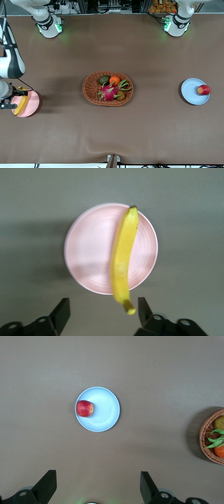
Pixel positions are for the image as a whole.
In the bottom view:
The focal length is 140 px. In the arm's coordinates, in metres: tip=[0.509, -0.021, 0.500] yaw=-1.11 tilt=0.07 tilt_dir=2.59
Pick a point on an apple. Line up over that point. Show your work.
Apple: at (85, 408)
Going straight down, the gripper lands at: (111, 426)
Offset right in the image ~ -0.106 m
Offset up in the image ~ 0.079 m
Image right, in the arm's axes = (cos(yaw), sin(yaw)) = (cos(-1.11), sin(-1.11)) = (0.445, -0.896)
Image up, in the arm's axes = (-sin(yaw), cos(yaw)) = (0.896, 0.445)
Move = offset right * image right + offset up * image up = -0.106 * (0.445, -0.896) + 0.079 * (0.896, 0.445) = (0.024, 0.130) m
New position = tip + move = (0.509, -0.021) + (0.024, 0.130) = (0.533, 0.109) m
Distance to move = sqrt(0.024**2 + 0.130**2) = 0.132 m
Lined up before the move (within 0.02 m)? 0.132 >= 0.02, so no
